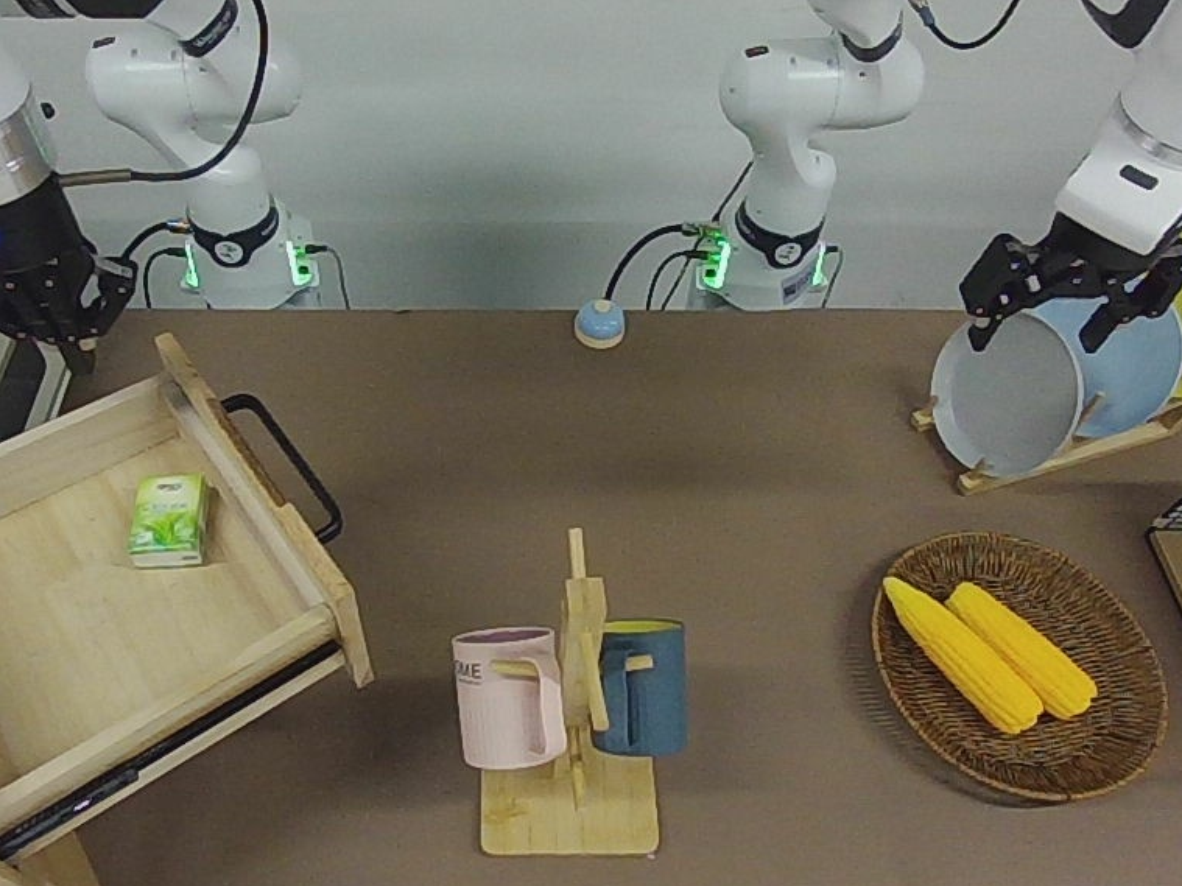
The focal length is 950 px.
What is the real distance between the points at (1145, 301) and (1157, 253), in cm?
9.5
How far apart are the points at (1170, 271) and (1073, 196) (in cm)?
16.8
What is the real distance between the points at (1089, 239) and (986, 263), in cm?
7.1
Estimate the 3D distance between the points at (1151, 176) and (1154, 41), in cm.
7.9
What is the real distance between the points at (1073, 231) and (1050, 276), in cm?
4.5
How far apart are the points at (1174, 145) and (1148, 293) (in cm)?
19.1
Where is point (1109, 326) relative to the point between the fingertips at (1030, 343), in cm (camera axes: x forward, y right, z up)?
-3.1, 4.5, 0.9
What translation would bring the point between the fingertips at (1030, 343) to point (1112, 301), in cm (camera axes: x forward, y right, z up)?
-6.4, 2.7, 2.2
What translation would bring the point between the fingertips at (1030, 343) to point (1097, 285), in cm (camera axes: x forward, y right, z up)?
-6.9, 1.3, 3.2
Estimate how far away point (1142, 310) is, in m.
0.73
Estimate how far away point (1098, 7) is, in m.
0.60
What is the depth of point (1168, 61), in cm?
56.0
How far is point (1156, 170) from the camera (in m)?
0.58
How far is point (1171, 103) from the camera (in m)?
0.56
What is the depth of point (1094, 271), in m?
0.69
